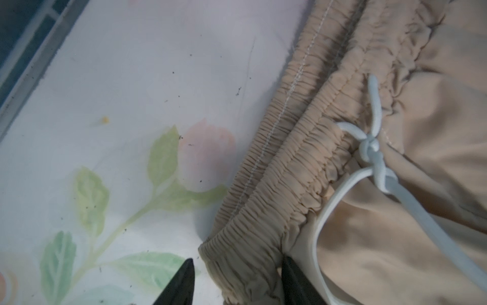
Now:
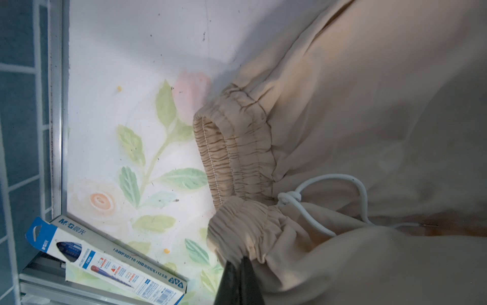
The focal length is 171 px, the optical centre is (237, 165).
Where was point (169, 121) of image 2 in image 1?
[161, 178]
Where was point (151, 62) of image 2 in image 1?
[162, 100]
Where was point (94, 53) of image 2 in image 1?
[88, 70]
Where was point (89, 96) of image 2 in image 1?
[55, 119]
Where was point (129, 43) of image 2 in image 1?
[142, 72]
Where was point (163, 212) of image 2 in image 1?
out of view
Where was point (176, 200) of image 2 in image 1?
[132, 304]
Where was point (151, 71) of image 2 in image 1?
[159, 110]
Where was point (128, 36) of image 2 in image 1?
[144, 65]
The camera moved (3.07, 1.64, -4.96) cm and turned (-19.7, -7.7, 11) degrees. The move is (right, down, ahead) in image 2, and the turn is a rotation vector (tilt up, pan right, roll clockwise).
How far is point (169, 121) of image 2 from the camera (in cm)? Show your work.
Match in image 1: (161, 178)
Lens distortion: small
Corrected for the turn = (161, 178) rotated by (19.7, 7.7, -11) degrees = (184, 131)
Parallax in x = 184 − 169 = 15 px
Pixels from centre = 184 − 237 = -53 px
Depth = (focal length × move right − pixels from centre × move ahead) / parallax = (171 × 3.07 − (-53) × (-4.96)) / 15 = (524.97 − 262.88) / 15 = 262.09 / 15 = 17.5 cm
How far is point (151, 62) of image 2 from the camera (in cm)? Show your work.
Match in image 1: (162, 100)
Lens distortion: small, but non-square pixels can throw off triangulation
Estimated depth ≈ 15.3 cm
